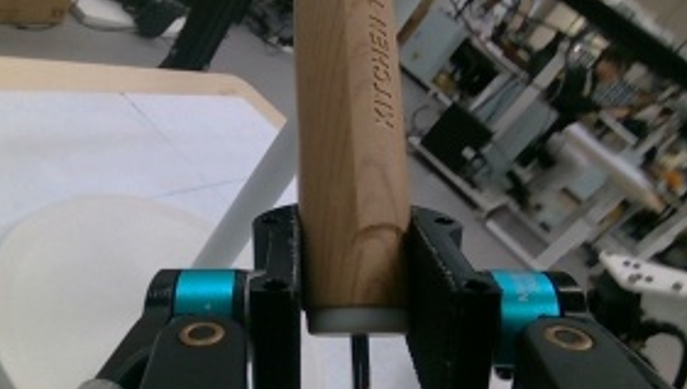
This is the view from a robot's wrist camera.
Prompt: Find how much deeper the spot at pixel (99, 214) is than the spot at pixel (260, 182) in this image.
Response: roughly 0.070 m

Prompt: Looking at this photo, what's the depth of the strainer located at (350, 121)?
Response: roughly 0.109 m

Prompt: What's the depth to the spot at pixel (585, 179)?
Response: roughly 3.863 m

Prompt: I'd like to know the distance between the strainer located at (350, 121) and the spot at pixel (260, 182).
Response: roughly 0.159 m

Prompt: Which sits closer to the camera, the spot at pixel (96, 216) or the spot at pixel (289, 326), in this frame?
Response: the spot at pixel (289, 326)

Prompt: Compare the spot at pixel (338, 140) with the spot at pixel (534, 373): which one is closer to the camera?
Response: the spot at pixel (534, 373)

Prompt: Estimate, in the real 3D scene, the distance from the spot at pixel (534, 373) to the spot at pixel (96, 216).
Response: roughly 0.318 m

